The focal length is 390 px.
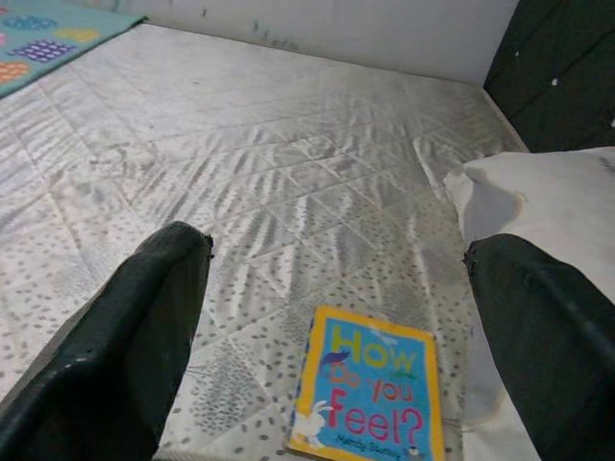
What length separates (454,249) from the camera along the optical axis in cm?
68.7

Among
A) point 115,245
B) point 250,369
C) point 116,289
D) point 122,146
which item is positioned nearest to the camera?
point 116,289

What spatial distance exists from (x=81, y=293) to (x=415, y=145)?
778 mm

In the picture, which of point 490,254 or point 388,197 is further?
point 388,197

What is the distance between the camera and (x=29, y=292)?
1.594 ft

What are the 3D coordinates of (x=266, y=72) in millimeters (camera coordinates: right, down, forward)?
(-122, -465, 1185)

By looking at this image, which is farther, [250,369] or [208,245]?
[250,369]

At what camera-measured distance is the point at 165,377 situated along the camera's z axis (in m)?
0.075

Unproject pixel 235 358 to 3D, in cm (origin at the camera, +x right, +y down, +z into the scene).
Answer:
(-8.3, 15.5, 46.0)

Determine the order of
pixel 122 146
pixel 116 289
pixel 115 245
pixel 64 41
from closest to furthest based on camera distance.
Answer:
pixel 116 289 < pixel 115 245 < pixel 122 146 < pixel 64 41

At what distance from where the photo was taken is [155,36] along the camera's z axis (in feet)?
4.192

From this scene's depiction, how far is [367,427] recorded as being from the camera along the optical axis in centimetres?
41.8

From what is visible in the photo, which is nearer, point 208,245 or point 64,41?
point 208,245

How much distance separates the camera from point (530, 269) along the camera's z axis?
7.9 centimetres

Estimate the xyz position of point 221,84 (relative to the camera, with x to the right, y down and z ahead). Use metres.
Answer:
(-0.233, -0.388, 1.068)

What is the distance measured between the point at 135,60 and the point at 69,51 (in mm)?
169

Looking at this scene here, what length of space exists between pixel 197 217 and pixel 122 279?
58.8cm

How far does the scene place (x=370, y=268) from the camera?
2.008ft

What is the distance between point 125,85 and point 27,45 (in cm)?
34.5

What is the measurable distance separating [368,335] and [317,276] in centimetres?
11.8

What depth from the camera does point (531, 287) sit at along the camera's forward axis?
0.252 ft

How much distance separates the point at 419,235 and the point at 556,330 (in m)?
0.647

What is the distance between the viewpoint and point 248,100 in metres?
1.013
